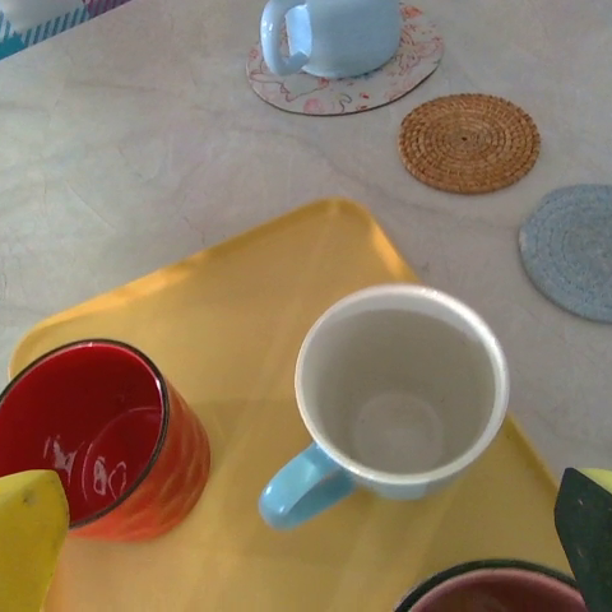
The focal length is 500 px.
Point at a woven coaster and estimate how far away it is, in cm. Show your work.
Pixel: (464, 143)
Opposite edges: (398, 144), (539, 144)
Apparent span = 539 - 398 = 141 px
True span ≈ 10.6 cm
Distance from the camera = focal length · true span / apparent span = 500 · 10.6 / 141 = 37.6 cm
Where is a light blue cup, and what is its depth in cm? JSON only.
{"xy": [402, 369], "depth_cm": 26.8}
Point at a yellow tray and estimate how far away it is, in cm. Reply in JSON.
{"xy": [221, 318], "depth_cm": 34.2}
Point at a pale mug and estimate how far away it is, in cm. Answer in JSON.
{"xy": [339, 38], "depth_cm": 41.5}
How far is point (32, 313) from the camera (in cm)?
37.0
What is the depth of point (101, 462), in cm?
29.1
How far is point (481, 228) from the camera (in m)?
0.351
